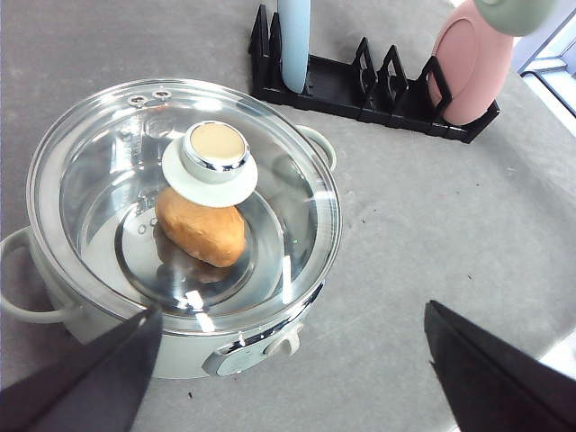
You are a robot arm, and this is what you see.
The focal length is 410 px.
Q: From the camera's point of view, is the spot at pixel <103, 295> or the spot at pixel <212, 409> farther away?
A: I'd go with the spot at pixel <212, 409>.
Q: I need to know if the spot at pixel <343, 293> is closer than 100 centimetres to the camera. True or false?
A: true
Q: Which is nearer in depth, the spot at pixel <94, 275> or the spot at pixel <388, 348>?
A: The spot at pixel <94, 275> is nearer.
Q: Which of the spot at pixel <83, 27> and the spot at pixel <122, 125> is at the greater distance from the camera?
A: The spot at pixel <83, 27>, I'd say.
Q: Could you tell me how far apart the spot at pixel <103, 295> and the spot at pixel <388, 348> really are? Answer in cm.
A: Approximately 32.6 centimetres.
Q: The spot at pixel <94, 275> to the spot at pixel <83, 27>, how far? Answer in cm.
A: Estimated: 47.4 centimetres.
